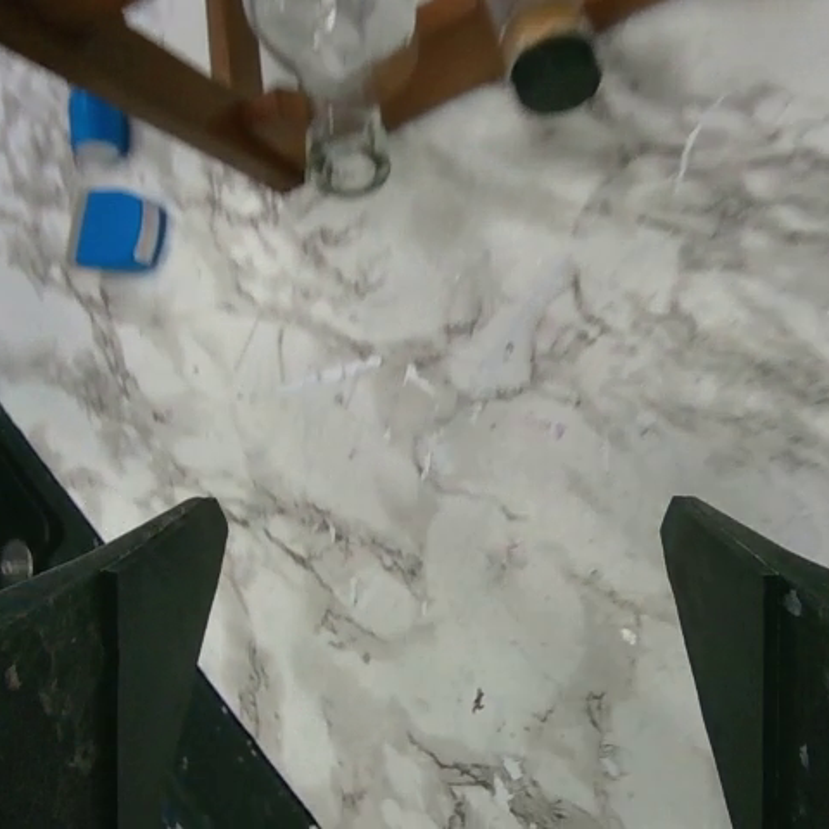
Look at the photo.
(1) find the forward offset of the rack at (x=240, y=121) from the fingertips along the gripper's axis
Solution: 22.2 centimetres
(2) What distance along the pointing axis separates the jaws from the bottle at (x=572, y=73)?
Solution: 15.4 centimetres
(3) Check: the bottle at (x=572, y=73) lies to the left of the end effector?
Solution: No
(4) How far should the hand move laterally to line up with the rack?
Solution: 9.4 centimetres to the left
